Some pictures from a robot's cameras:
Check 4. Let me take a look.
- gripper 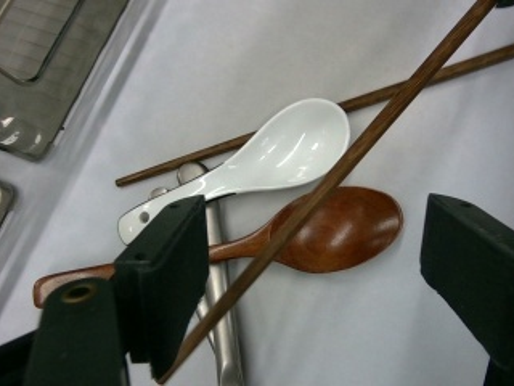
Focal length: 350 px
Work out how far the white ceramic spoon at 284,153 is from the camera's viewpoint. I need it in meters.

0.183m

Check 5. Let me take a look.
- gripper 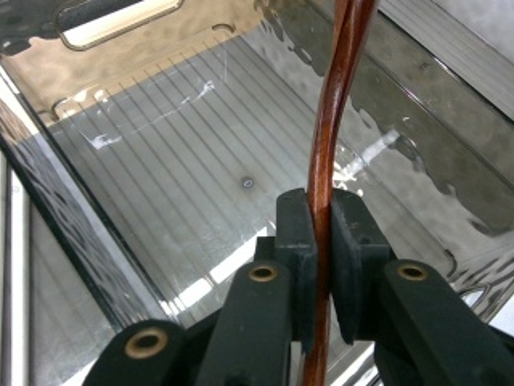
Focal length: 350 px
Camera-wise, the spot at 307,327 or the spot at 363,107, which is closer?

The spot at 307,327

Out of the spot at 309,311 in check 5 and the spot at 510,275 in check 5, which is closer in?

The spot at 309,311 in check 5

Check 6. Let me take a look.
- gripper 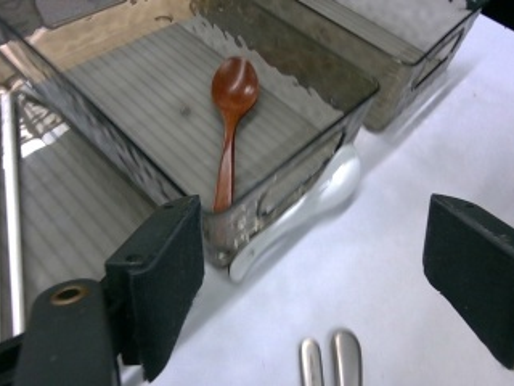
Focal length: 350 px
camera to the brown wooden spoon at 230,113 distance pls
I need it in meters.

0.292m

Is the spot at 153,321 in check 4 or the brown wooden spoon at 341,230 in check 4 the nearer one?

The spot at 153,321 in check 4

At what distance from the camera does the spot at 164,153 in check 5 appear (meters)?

0.237m

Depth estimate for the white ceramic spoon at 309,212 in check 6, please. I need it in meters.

0.258m

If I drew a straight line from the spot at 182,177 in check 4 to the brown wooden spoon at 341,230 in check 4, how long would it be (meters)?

0.092m

